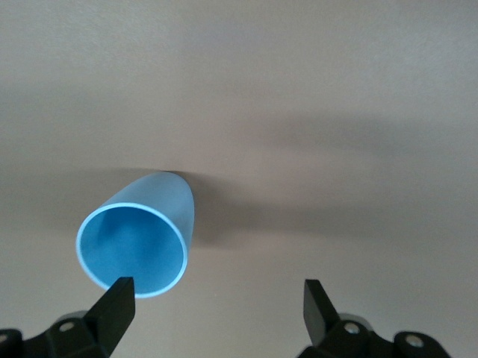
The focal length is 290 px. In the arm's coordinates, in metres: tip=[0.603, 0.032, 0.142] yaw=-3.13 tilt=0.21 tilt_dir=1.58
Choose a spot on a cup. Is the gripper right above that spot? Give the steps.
Cup: at (143, 232)
Spot straight below the gripper: (229, 192)
Gap right in the image ≈ -0.083 m
Gap up in the image ≈ -0.029 m
Image right, in the arm's axes = (cos(yaw), sin(yaw)) = (cos(-3.13), sin(-3.13)) = (-1.000, -0.012)
Image up, in the arm's axes = (-sin(yaw), cos(yaw)) = (0.012, -1.000)
Move = gap right × image right + gap up × image up = -0.083 × (-1.000, -0.012) + (-0.029) × (0.012, -1.000) = (0.083, 0.030) m
Goal = tip + move = (0.603, 0.032) + (0.083, 0.030) = (0.686, 0.062) m
Distance to move = √(0.083² + 0.030²) = 0.088 m
Lined up (within 0.02 m)? 0.088 ≥ 0.02, so no
